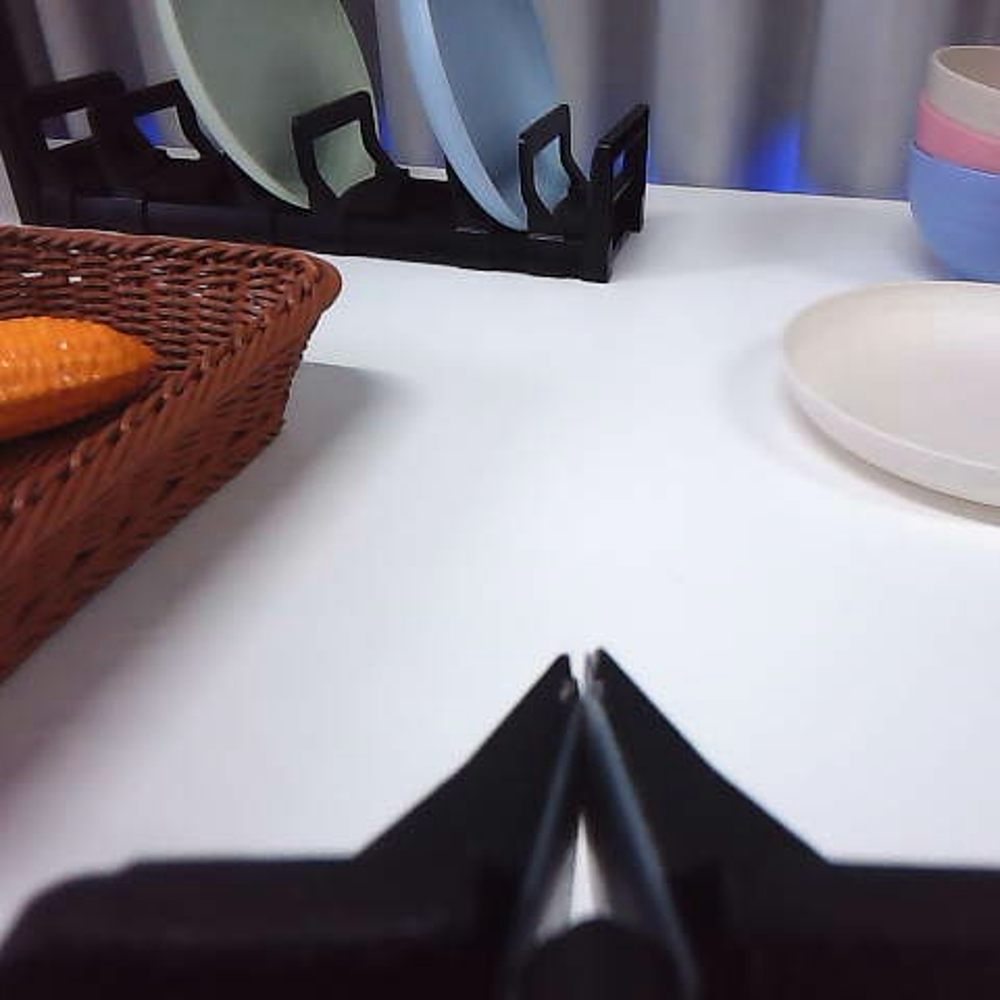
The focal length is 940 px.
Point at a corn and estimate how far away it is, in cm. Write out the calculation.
Position in the image: (15, 376)
Edges: (20, 319), (31, 433)
Span in the image = sqrt((31 - 20)**2 + (433 - 319)**2) = 115 px
Real span ~ 4.3 cm
Distance = focal length * real span / span in the image = 940 * 4.3 / 115 = 35.1 cm
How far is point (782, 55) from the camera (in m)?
0.714
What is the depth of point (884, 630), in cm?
30.7
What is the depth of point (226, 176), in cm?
68.8
